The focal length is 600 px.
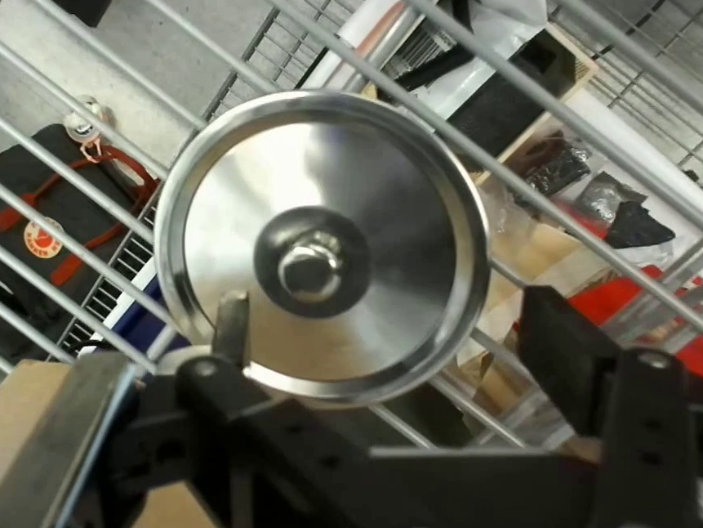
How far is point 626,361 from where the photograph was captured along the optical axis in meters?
0.127

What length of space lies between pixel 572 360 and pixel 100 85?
0.916 meters

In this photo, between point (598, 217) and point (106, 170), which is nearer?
point (598, 217)

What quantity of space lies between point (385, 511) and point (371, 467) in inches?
0.41

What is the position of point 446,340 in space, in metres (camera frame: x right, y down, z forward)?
(0.026, 0.021, 0.170)

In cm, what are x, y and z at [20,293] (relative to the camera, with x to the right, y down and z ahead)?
(-50.6, 4.5, 86.8)

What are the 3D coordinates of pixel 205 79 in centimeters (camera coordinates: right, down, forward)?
(-21.7, -27.3, 86.6)

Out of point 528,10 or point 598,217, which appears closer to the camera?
point 528,10

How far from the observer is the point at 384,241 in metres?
0.169

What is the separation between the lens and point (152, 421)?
0.099m

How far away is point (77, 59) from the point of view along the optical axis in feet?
2.861

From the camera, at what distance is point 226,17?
835 millimetres

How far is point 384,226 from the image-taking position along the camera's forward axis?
0.168 m

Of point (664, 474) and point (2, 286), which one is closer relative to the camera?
point (664, 474)

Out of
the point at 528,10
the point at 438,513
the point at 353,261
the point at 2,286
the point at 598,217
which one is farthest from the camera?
the point at 2,286

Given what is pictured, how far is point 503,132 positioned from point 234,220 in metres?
0.378

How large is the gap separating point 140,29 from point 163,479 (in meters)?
0.896

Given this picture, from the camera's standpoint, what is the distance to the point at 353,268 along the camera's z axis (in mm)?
169

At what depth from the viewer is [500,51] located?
1.570 feet

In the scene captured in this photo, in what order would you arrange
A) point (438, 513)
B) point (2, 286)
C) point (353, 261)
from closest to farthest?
1. point (438, 513)
2. point (353, 261)
3. point (2, 286)

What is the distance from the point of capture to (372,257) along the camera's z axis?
16.9 centimetres

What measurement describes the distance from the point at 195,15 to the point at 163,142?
193 mm

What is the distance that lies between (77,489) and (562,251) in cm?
46.5
